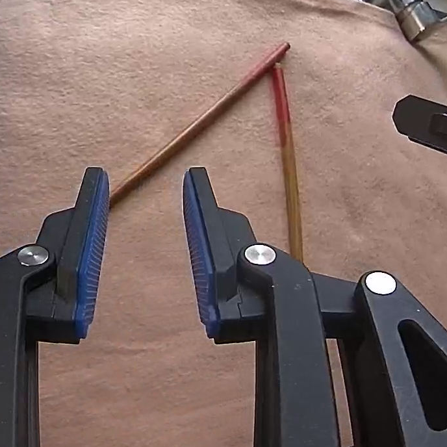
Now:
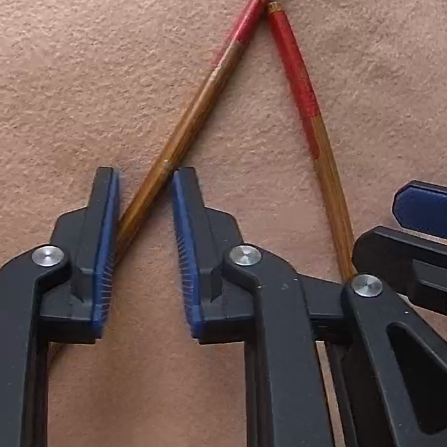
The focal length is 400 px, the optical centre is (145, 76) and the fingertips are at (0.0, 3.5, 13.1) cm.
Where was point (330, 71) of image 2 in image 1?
[300, 109]
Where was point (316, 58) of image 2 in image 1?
[293, 100]
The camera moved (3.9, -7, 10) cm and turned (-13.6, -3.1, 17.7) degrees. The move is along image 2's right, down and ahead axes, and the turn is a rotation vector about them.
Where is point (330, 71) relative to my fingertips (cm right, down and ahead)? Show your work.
Same point in image 1: (300, 109)
Lens distortion: large, but it has little effect on this depth
Without the rotation = (300, 109) rotated by (13.6, 3.1, -17.7) degrees = (317, -40)
Parallax in y = -40 - 71 = -111 px
Pixels from centre = -40 - 76 = -116 px
Depth = (focal length * move down - pixels from centre * move ahead) / parallax = (400 * (-7) - (-116) * 10) / (-111) = (-2800 - (-1160)) / (-111) = -1640 / (-111) = 14.8 cm
Right of the camera ≈ 7.4 cm
Down from the camera ≈ -0.2 cm
Offset = (right, down, depth) - fingertips = (7.4, -0.2, 14.8) - (0.0, 3.5, 13.1) = (7.4, -3.7, 1.7) cm
Between the fingers? no
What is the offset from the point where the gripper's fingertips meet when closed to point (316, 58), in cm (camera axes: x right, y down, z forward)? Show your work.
Same point in image 1: (293, 100)
Lens distortion: large, but it has little effect on this depth
Without the rotation = (293, 100) rotated by (13.6, 3.1, -17.7) degrees = (308, -47)
Parallax in y = -47 - 58 = -105 px
Pixels from centre = -47 - 76 = -123 px
Depth = (focal length * move down - pixels from centre * move ahead) / parallax = (400 * (-7) - (-123) * 10) / (-105) = (-2800 - (-1230)) / (-105) = -1570 / (-105) = 15.0 cm
Right of the camera ≈ 6.8 cm
Down from the camera ≈ -0.7 cm
Offset = (right, down, depth) - fingertips = (6.8, -0.7, 15.0) - (0.0, 3.5, 13.1) = (6.8, -4.2, 1.9) cm
Between the fingers? no
